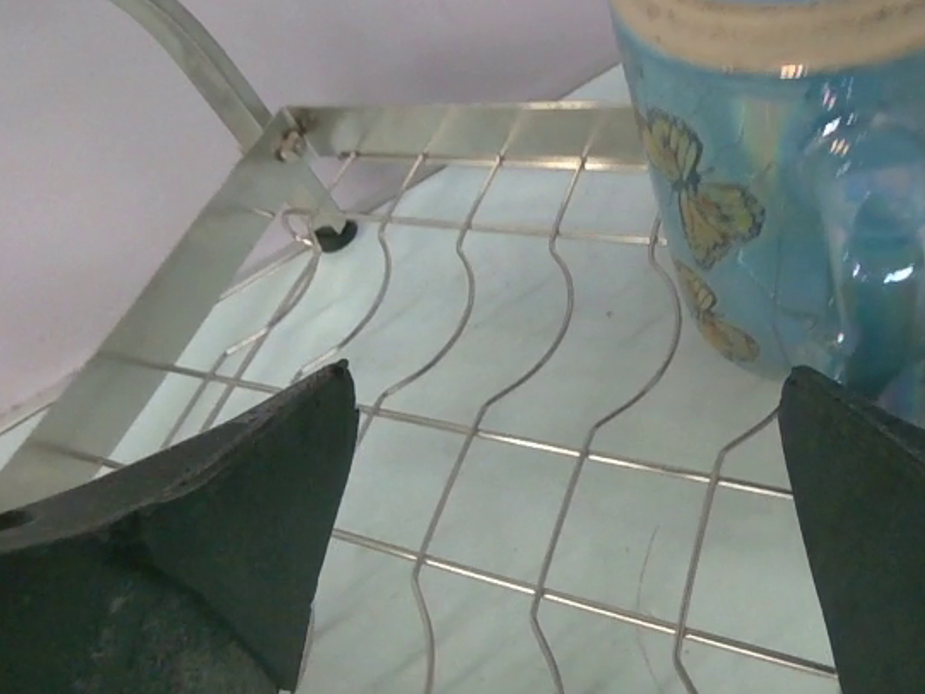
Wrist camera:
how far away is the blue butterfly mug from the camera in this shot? 12.8 cm
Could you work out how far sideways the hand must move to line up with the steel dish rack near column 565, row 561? left 0.1 cm
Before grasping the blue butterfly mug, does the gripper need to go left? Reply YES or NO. NO
